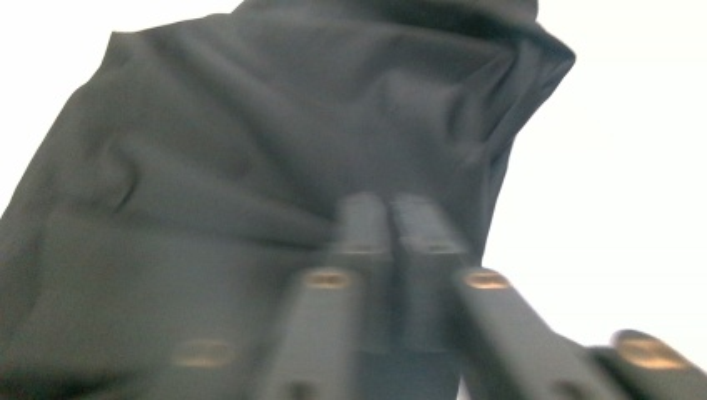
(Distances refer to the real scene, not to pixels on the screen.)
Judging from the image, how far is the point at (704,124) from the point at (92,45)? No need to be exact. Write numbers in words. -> thirty-five centimetres
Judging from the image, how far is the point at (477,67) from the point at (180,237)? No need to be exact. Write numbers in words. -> seventeen centimetres
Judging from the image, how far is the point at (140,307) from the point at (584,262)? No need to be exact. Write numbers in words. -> eighteen centimetres
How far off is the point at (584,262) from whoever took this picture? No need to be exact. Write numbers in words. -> fifteen centimetres
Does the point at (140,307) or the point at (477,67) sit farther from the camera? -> the point at (477,67)
